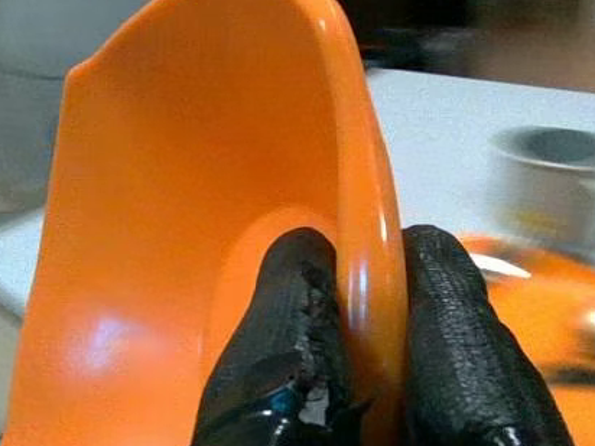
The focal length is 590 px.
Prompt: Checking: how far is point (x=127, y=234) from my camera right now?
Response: 205 millimetres

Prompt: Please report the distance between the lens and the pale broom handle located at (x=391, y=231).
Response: can't see any pale broom handle

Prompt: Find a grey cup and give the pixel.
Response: (x=555, y=171)

